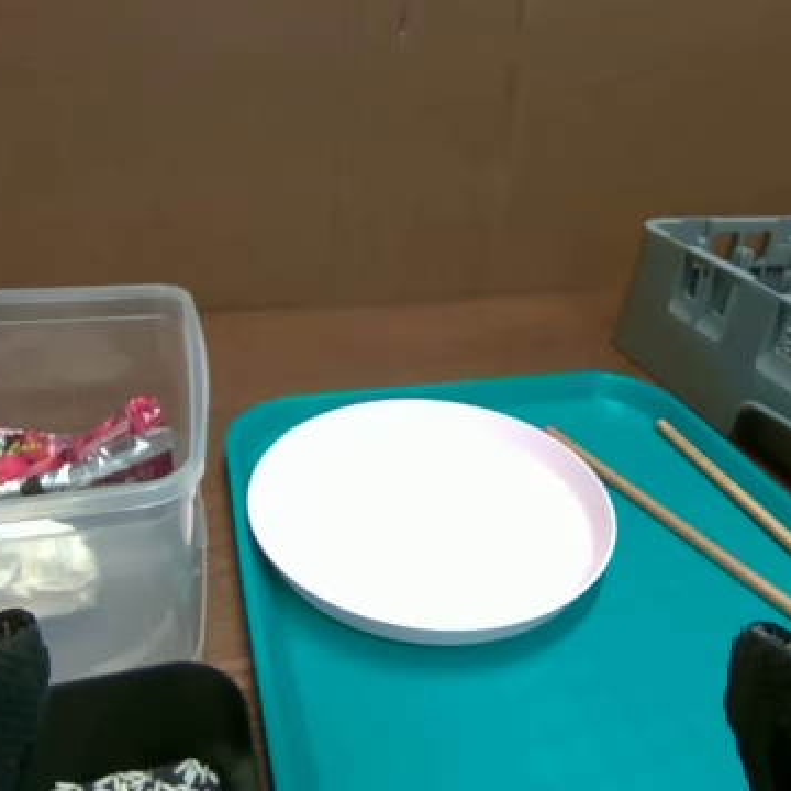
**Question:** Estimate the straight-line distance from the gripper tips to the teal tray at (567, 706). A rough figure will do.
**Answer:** roughly 224mm

